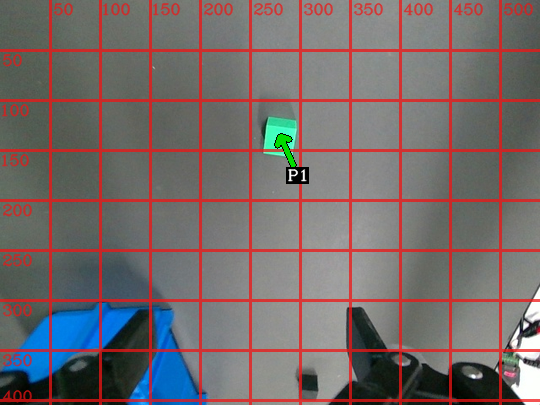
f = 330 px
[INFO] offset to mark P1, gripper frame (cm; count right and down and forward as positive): (1.9, -12.4, 23.0)
